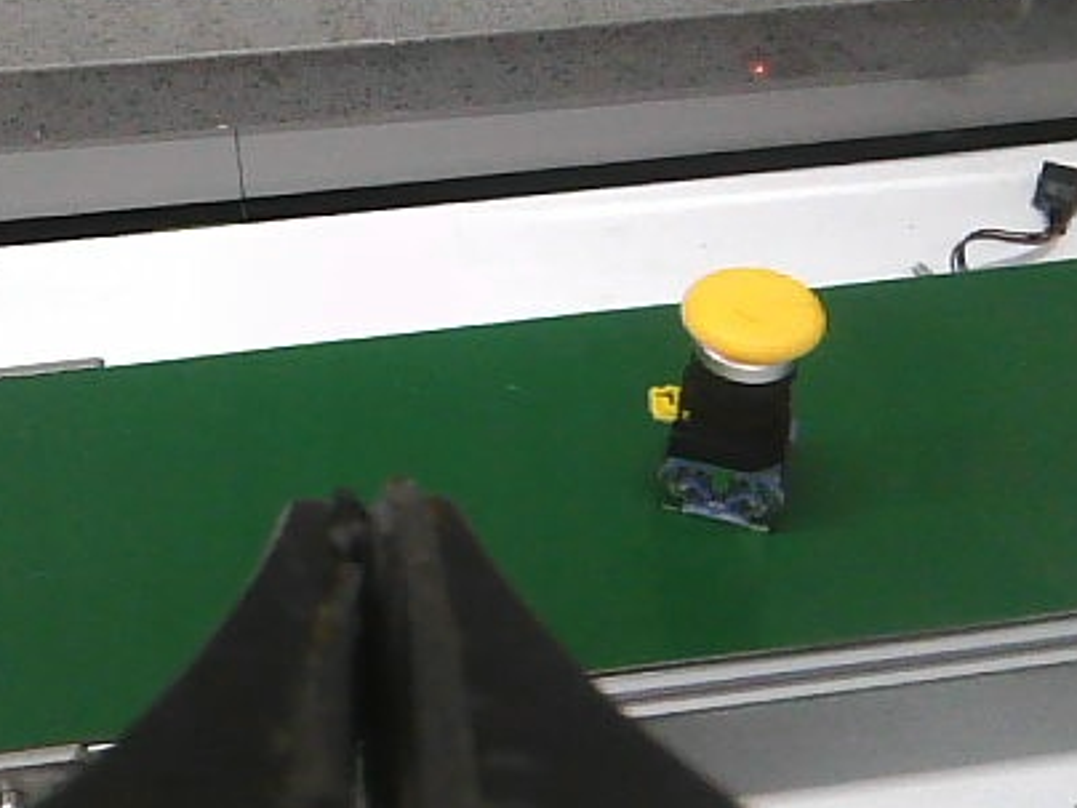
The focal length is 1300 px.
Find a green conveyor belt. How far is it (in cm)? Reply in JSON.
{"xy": [1009, 452], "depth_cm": 41.4}
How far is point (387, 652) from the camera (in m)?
0.10
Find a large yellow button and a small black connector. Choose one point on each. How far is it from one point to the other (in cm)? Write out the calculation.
Large yellow button: at (747, 316), depth ≈ 37.1 cm
Small black connector: at (1062, 185), depth ≈ 62.4 cm
Offset in the image plane ≈ 22.8 cm
Depth offset = 62.4 - 37.1 = 25.3 cm
Straight-line distance = sqrt(offset in the image plane^2 + depth offset^2) = sqrt(22.8^2 + 25.3^2) = 34.1 cm
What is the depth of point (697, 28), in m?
0.60
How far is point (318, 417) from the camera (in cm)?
44.0
